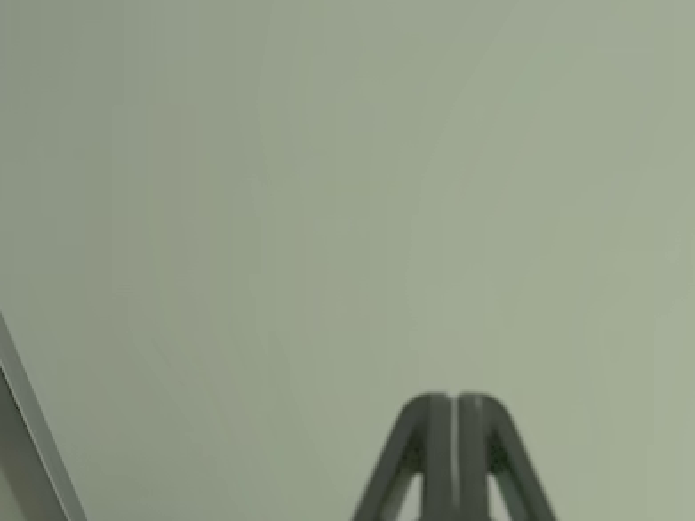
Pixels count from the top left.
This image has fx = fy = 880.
1. Find the distance between the surface at x=512, y=288 and the camera. Roughly is fine. Tell me briefly.
25 in or so.
2. Give me the direct distance from the surface at x=155, y=98 to the surface at x=647, y=292. Roughly is fine. Tell me briefly.
My estimate is 15 in.
3. From this vantage point, how far off is the surface at x=155, y=98? Roughly is fine. Tell me briefly.
Approximately 25 in.
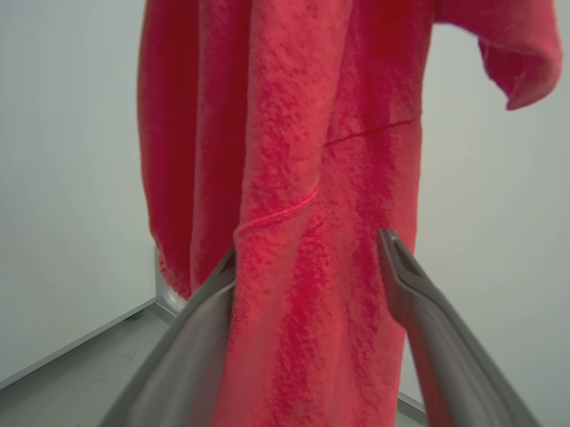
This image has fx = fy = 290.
4. Find the distance between the surface at x=41, y=83 and the camera. Roughly is fine. Tell me briefly.
16 in or so.
5. Give me the direct distance from the surface at x=7, y=99 to the surface at x=41, y=83. Roughly is fine. Tell me briefly.
My estimate is 2 in.
6. From this vantage point, how far off is the surface at x=511, y=334? Roughly is fine. Tell me briefly.
Approximately 19 in.
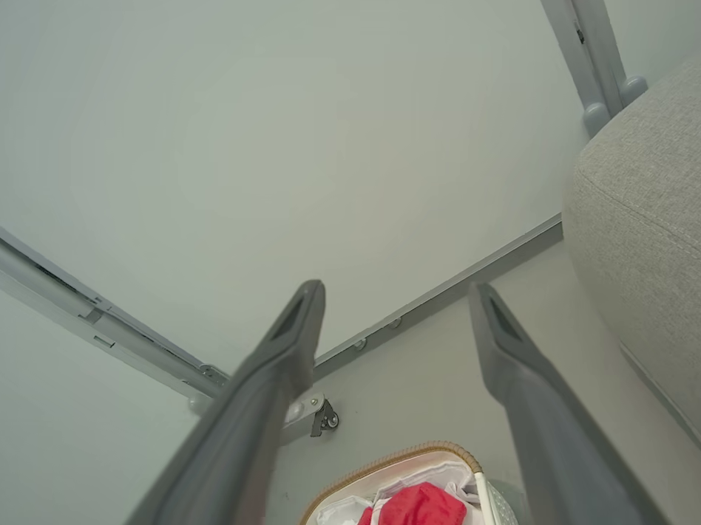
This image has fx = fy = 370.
7. Find the distance between the surface at x=296, y=148 and the camera. Roughly is fine. Tell me briefly.
25 in or so.
8. Give me the direct distance from the surface at x=24, y=112 to the surface at x=524, y=244. Roughly is fine. Tell me briefly.
My estimate is 37 in.
9. From this vantage point, how far off is the surface at x=475, y=28? Roughly is fine. Tell me briefly.
Approximately 20 in.
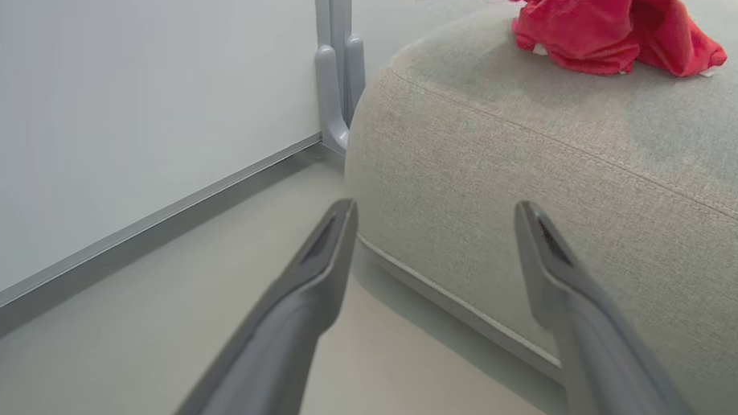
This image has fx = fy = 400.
10. Find the distance between the surface at x=514, y=272 and the camera. Roughly is fine. Tell me briefly.
14 in or so.
11. Give me the direct distance from the surface at x=92, y=315 to the surface at x=76, y=128. Roughly is fine. Tell me briefly.
My estimate is 10 in.
12. From this vantage point, how far off is the surface at x=673, y=73? Roughly is fine. Tell me briefly.
Approximately 13 in.
